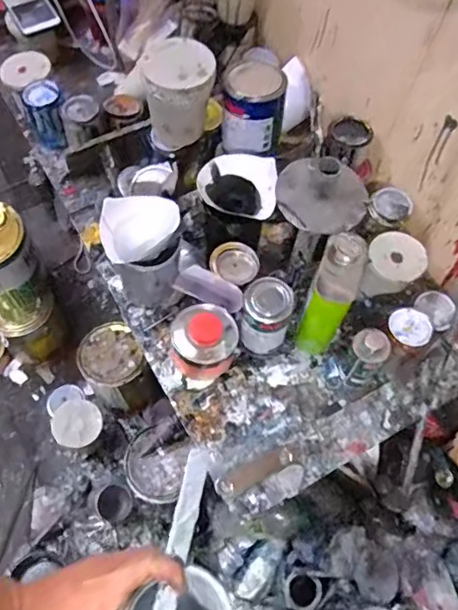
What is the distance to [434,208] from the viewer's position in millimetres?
885

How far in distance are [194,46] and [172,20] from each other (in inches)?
12.65

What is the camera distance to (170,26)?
1059 mm

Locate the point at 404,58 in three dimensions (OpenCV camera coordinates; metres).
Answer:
(0.267, -0.377, 0.825)

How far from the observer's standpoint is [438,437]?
93.1cm

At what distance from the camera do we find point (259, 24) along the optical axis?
3.483 ft

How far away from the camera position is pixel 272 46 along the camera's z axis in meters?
1.081

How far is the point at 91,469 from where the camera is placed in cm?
130.0

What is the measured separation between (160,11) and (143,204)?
562 mm

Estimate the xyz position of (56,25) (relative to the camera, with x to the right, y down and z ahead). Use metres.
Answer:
(-0.339, -0.550, 1.057)

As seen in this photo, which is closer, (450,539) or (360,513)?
(450,539)

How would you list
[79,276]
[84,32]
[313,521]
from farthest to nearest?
[79,276], [84,32], [313,521]

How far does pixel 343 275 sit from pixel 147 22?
2.376 ft

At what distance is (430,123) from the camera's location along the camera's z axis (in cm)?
82.1

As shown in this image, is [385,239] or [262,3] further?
[262,3]

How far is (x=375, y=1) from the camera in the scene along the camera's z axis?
0.838 meters

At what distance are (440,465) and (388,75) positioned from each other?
68.2 centimetres

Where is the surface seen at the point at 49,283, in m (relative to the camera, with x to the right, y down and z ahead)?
(-0.440, -0.054, 1.301)

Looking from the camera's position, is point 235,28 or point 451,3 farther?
point 235,28

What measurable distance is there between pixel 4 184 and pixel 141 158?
3.135ft

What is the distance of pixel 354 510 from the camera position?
1.032 metres

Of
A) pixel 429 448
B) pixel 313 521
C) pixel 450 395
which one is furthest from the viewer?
pixel 313 521

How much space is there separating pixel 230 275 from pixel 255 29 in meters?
0.563
